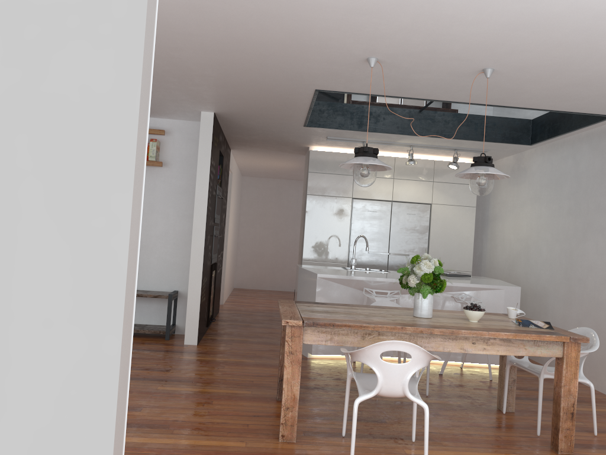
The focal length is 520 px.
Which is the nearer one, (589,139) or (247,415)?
(247,415)

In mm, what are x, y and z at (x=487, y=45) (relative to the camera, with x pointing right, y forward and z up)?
(1161, 3295, 1139)

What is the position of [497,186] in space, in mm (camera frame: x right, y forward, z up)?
(2720, 7343, 575)

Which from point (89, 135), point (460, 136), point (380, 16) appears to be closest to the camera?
point (89, 135)

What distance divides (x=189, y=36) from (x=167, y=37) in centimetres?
17

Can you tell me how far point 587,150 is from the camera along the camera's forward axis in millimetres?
5293

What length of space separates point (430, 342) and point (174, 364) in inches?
100

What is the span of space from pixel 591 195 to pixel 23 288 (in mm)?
5295

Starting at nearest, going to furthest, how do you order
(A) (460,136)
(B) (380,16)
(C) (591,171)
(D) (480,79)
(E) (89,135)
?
1. (E) (89,135)
2. (B) (380,16)
3. (D) (480,79)
4. (C) (591,171)
5. (A) (460,136)

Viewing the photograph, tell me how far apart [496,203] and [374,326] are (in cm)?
487

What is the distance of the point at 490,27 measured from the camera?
3021 mm

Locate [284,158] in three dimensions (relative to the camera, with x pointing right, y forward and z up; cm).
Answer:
(-30, 865, 114)

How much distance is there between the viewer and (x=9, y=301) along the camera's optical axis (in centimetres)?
122

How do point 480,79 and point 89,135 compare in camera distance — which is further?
point 480,79

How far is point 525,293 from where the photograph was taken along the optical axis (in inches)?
250

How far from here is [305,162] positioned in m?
8.12

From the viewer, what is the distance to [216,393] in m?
3.98

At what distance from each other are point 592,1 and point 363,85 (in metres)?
1.94

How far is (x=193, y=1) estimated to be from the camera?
295 cm

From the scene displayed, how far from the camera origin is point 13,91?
48.2 inches

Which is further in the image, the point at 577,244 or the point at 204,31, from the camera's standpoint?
the point at 577,244

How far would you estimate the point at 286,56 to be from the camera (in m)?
3.75

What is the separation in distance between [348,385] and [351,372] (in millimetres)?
90
